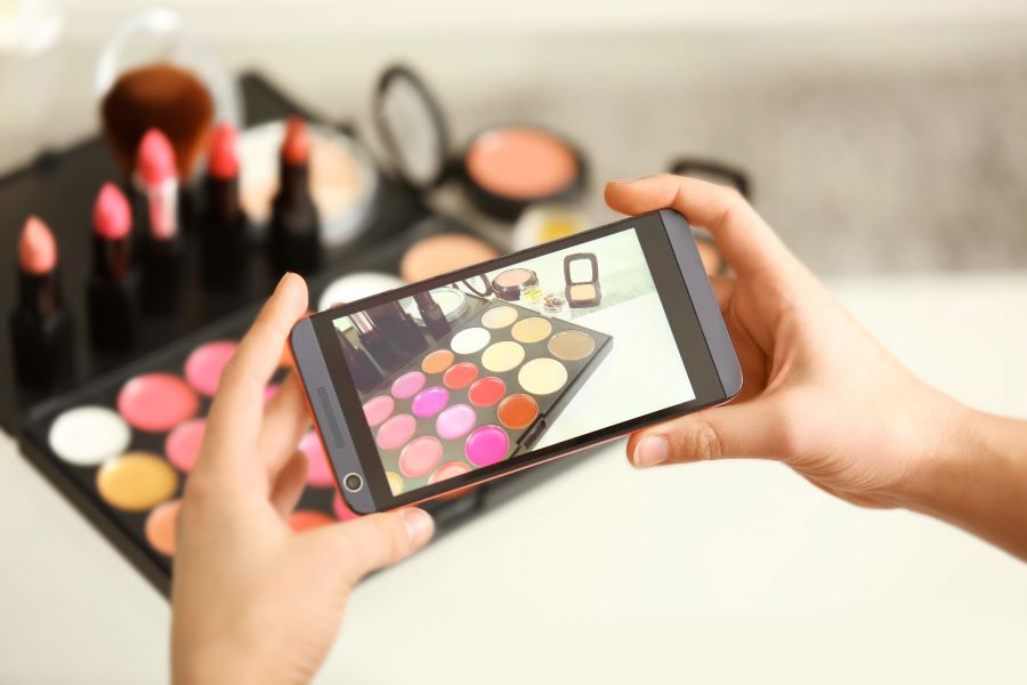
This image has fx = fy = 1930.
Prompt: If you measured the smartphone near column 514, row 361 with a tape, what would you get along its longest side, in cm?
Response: 15.4 centimetres

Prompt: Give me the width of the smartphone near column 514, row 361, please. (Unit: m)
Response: 0.076 metres

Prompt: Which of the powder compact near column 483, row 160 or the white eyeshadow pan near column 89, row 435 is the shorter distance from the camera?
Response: the white eyeshadow pan

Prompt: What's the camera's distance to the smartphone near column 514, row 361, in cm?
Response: 72.5 centimetres

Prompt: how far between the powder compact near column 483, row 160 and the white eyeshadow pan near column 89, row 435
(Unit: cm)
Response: 26.8 centimetres

